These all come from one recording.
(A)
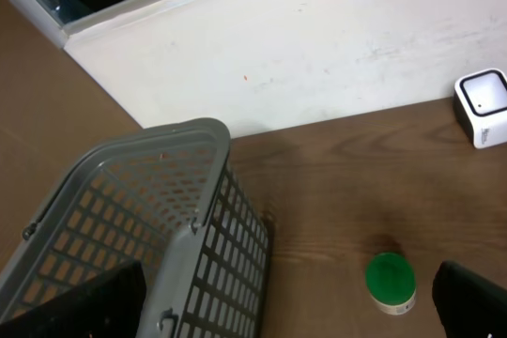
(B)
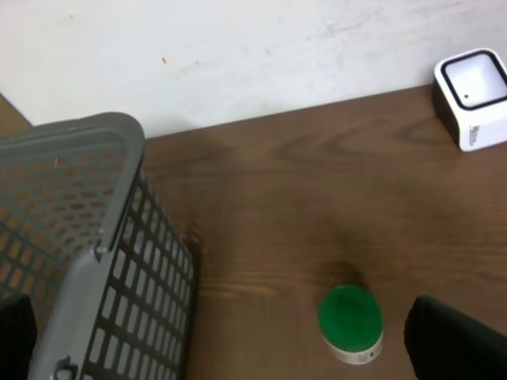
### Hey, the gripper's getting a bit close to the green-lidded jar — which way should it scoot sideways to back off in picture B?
left

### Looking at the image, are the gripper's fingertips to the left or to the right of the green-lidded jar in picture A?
left

